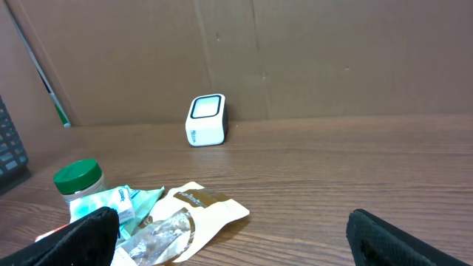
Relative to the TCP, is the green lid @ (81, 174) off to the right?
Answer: No.
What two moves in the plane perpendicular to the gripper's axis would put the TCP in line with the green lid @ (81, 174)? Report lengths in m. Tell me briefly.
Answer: Move 0.241 metres to the left and 0.143 metres down.
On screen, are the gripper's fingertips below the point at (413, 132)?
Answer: Yes.
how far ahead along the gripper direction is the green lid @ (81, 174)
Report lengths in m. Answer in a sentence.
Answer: Depth-wise, along the approach, the green lid @ (81, 174) lies in front of the fingers by 0.238 metres.
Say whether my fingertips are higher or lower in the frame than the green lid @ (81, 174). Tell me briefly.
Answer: The fingertips are lower in the frame.
